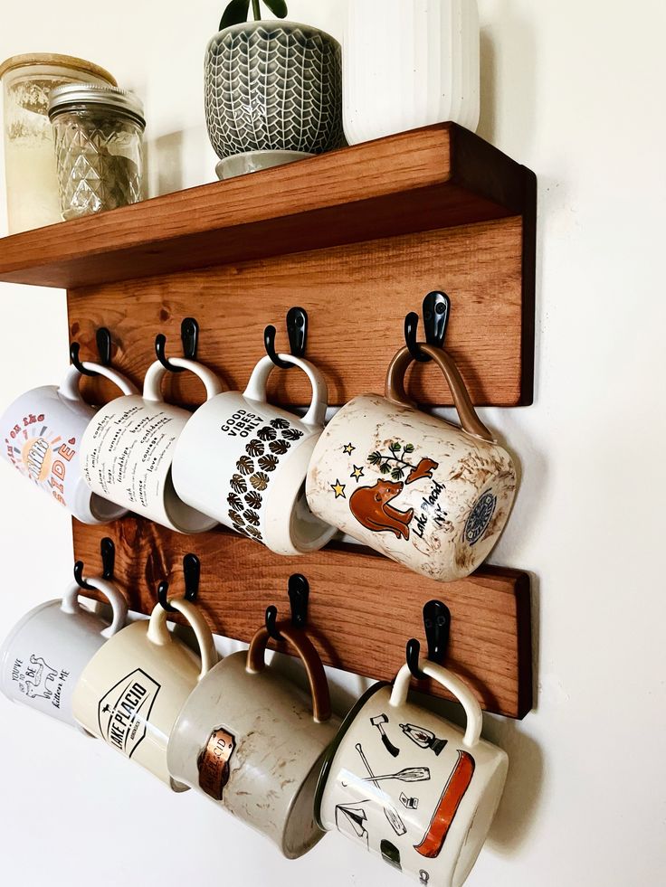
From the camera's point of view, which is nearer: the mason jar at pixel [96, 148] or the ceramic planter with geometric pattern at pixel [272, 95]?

The ceramic planter with geometric pattern

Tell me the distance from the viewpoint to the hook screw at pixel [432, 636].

Approximately 66.5 cm

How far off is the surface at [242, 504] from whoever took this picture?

Approximately 66.2 cm

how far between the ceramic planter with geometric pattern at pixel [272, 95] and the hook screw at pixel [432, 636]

Approximately 32.6 cm

